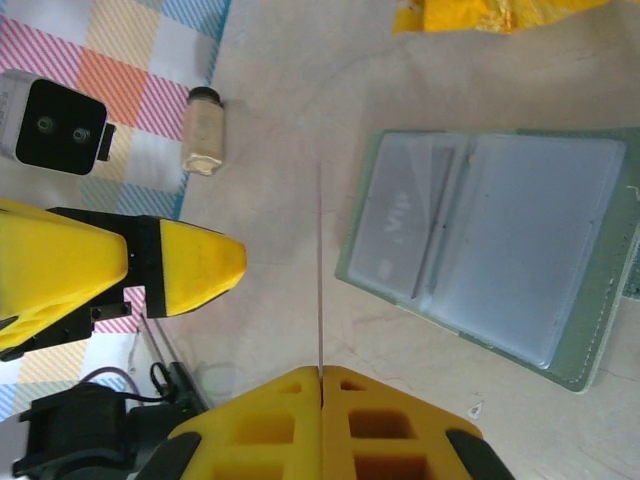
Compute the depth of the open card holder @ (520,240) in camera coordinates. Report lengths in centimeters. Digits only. 17.3
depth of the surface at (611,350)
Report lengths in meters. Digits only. 0.148
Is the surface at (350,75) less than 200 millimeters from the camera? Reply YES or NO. NO
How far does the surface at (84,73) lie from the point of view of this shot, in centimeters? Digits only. 56.0
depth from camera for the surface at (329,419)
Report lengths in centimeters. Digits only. 6.6
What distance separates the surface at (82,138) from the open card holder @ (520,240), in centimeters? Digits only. 22.1
